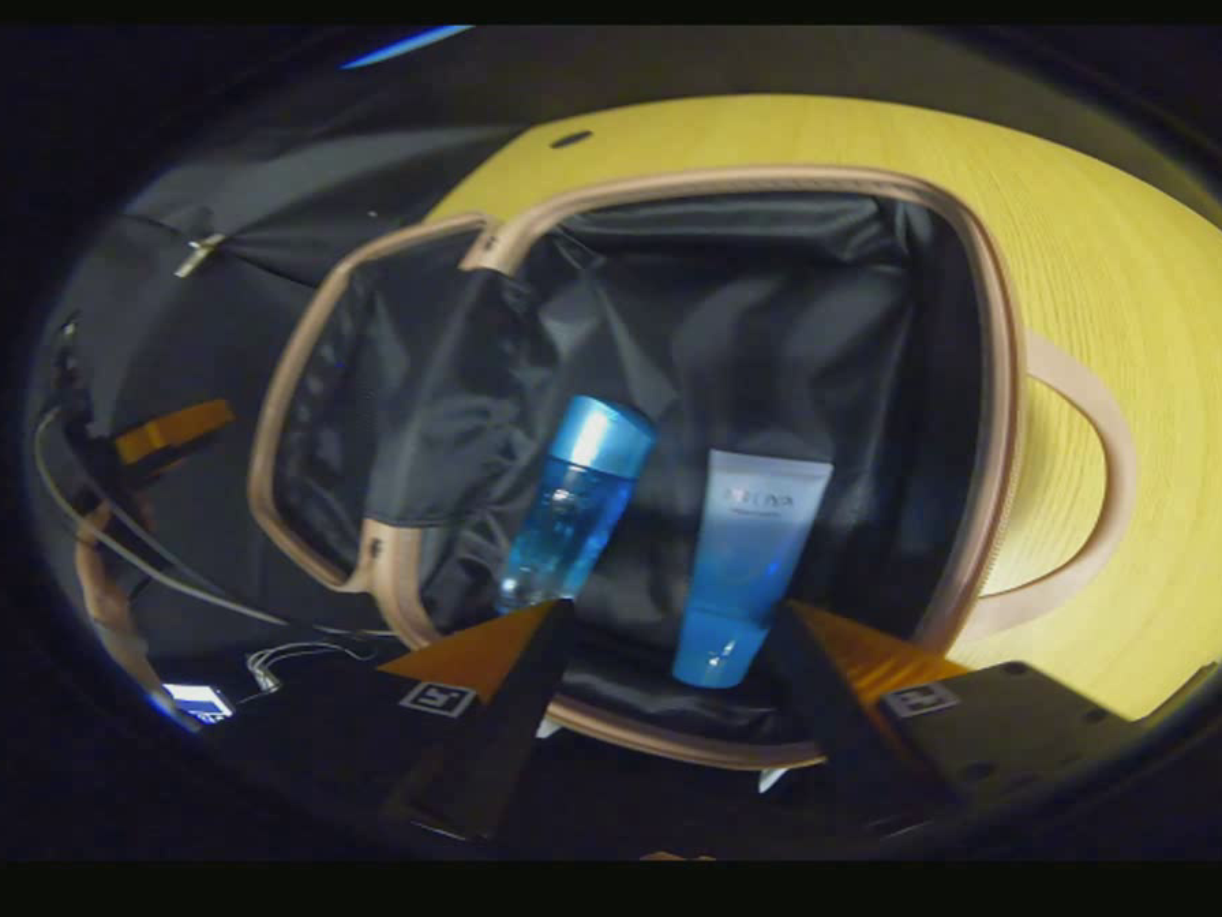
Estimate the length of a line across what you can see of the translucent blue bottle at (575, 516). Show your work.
True span ≈ 4.0 cm
Endpoints: (533, 499), (611, 531)
Apparent span = √((611 - 533)² + (531 - 499)²) = 84 px
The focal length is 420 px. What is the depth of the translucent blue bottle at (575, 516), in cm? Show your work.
Distance from the camera = focal length · true span / apparent span = 420 · 4.0 / 84 = 20.0 cm
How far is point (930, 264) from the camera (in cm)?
13.2
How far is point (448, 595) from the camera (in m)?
0.190
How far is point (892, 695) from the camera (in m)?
0.071
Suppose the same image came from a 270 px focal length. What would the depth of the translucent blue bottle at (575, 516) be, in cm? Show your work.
Distance from the camera = focal length · true span / apparent span = 270 · 4.0 / 84 = 12.9 cm
